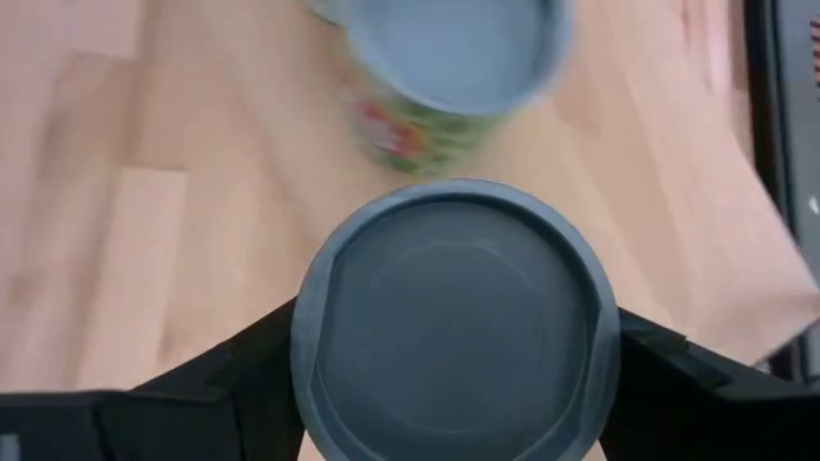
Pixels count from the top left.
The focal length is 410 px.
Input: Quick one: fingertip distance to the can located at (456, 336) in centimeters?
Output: 2.5 centimeters.
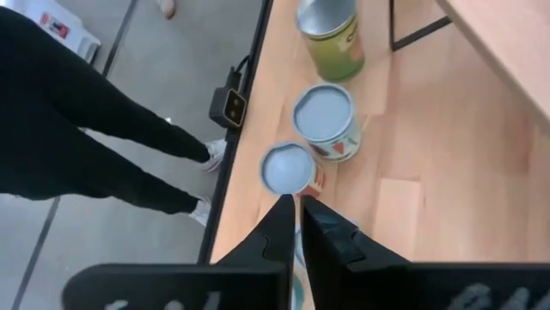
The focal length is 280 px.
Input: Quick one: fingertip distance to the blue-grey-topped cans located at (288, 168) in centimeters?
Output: 20.1 centimeters.
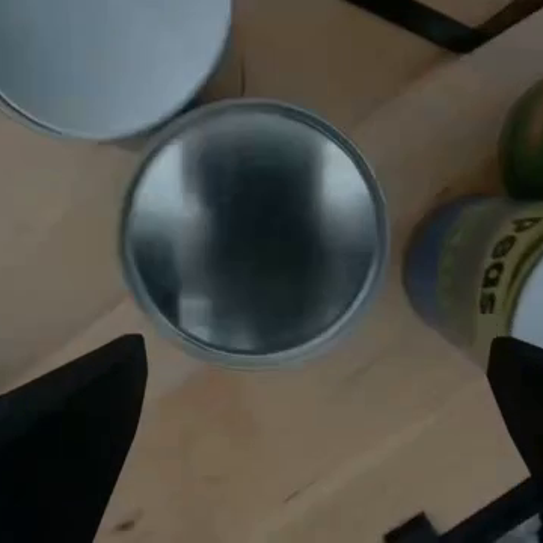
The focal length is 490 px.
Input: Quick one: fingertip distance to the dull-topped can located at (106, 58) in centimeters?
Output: 8.5 centimeters.
